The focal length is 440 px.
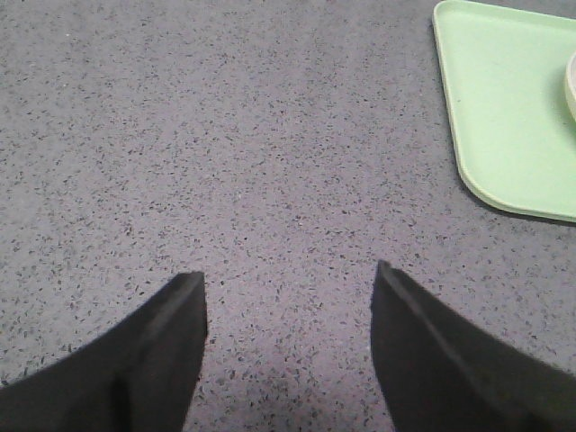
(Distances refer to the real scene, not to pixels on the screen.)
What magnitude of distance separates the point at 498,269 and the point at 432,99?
161mm

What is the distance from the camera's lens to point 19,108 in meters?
0.312

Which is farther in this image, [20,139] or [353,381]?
[20,139]

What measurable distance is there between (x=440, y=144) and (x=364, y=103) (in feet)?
0.226

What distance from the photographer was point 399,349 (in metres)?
0.098

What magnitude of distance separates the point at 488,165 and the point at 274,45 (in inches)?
8.14

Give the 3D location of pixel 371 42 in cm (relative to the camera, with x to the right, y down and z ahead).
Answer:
(7.8, -14.4, 41.7)

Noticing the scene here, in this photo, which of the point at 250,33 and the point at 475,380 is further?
the point at 250,33

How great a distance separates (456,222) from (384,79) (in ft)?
0.492

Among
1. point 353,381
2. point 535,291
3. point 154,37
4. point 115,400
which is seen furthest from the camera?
point 154,37

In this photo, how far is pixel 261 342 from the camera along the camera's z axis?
0.233 meters

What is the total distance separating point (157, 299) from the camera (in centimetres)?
9.6

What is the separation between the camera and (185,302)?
0.319 ft

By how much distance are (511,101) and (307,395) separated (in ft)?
1.007

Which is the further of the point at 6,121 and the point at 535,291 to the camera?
the point at 6,121

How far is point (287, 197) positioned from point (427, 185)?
10.3cm

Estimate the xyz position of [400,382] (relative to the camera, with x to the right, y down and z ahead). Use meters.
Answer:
(0.024, 0.041, 0.097)

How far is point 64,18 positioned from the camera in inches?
14.95

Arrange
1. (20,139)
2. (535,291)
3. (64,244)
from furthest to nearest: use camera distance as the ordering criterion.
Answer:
(20,139) → (535,291) → (64,244)

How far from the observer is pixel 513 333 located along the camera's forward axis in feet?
0.840

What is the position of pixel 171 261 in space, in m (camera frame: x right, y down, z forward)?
(-0.068, 0.038, 0.255)

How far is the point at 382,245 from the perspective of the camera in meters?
0.280

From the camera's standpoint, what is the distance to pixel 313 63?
1.268 feet
